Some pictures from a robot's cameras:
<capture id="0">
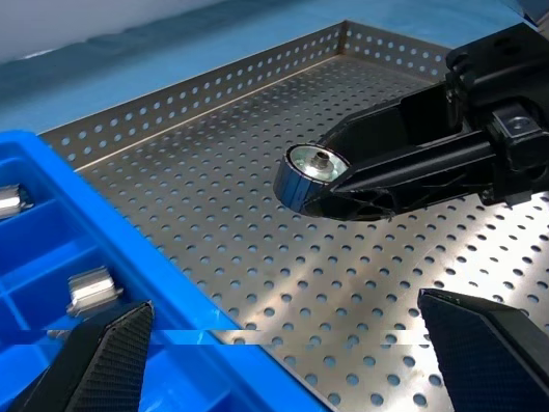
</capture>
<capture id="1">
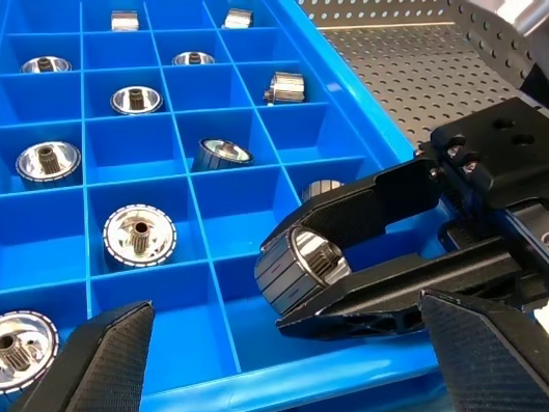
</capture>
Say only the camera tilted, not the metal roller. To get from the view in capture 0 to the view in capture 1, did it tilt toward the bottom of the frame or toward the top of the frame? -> toward the top of the frame
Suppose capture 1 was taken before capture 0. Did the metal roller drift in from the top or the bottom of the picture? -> the bottom
